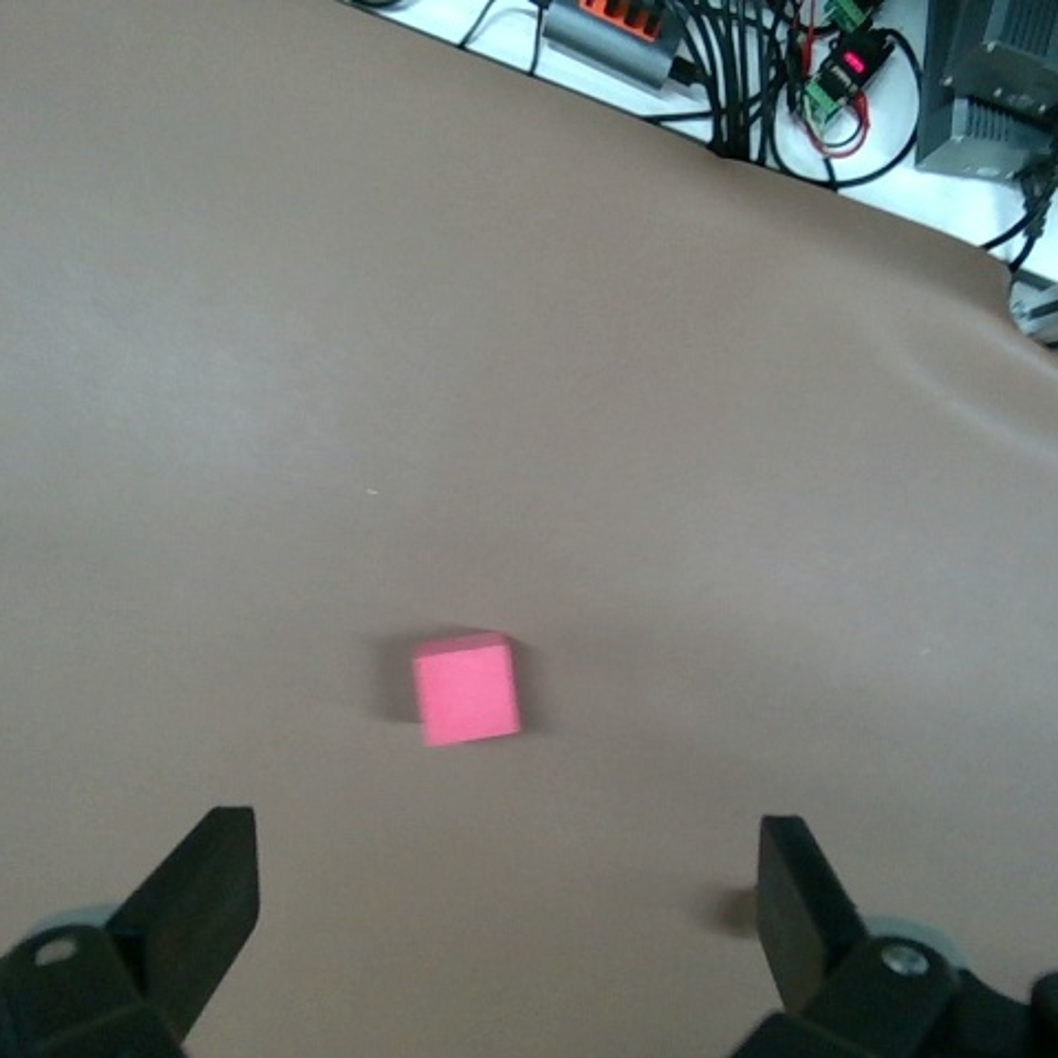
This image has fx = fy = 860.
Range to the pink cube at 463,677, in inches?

21.8

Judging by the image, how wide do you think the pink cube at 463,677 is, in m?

0.061

